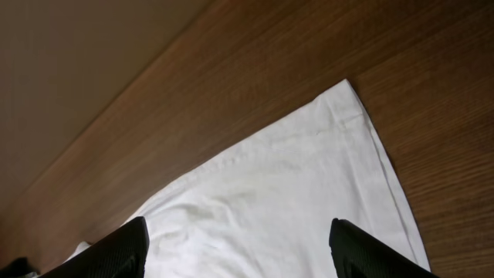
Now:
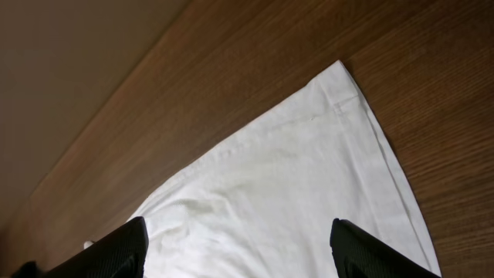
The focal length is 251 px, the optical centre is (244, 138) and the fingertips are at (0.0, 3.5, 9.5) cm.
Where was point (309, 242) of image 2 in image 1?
[308, 254]
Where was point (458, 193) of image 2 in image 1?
[455, 214]
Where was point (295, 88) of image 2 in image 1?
[301, 103]
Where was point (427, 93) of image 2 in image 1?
[429, 116]
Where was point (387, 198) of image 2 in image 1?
[387, 215]
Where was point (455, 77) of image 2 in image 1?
[455, 103]
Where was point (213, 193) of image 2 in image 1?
[214, 200]
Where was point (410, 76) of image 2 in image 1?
[413, 99]
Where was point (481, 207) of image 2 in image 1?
[476, 229]
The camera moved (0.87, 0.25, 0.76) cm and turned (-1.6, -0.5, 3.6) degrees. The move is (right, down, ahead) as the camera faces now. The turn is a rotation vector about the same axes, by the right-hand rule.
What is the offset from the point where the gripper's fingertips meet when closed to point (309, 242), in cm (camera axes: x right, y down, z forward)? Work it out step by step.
In image 1: (308, 254)
Lens distortion: small
Corrected for the turn = (308, 254) rotated by (1.6, 0.5, -3.6) degrees = (316, 242)
Shift in x = 316 - 309 = 7 px, too small to triangulate
Estimated depth: about 24.3 cm
Right of the camera: about 6.4 cm
Down from the camera: about 10.2 cm
Offset = (right, down, depth) - fingertips = (6.4, 10.2, 24.3) - (0.0, 3.5, 9.5) = (6.4, 6.7, 14.8) cm
Between the fingers? no
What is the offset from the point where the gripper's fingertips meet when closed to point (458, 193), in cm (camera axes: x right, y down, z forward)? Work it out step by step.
In image 1: (455, 214)
Lens distortion: small
Corrected for the turn = (455, 214) rotated by (1.6, 0.5, -3.6) degrees = (461, 194)
Shift in x = 461 - 458 = 3 px, too small to triangulate
Estimated depth: about 18.5 cm
Right of the camera = (x - centre x) * depth / focal length = (458 - 244) * 18.5 / 251 = 15.8 cm
Down from the camera = (y - centre y) * depth / focal length = (193 - 138) * 18.5 / 251 = 4.1 cm
Offset = (right, down, depth) - fingertips = (15.8, 4.1, 18.5) - (0.0, 3.5, 9.5) = (15.8, 0.6, 9.0) cm
Between the fingers? no
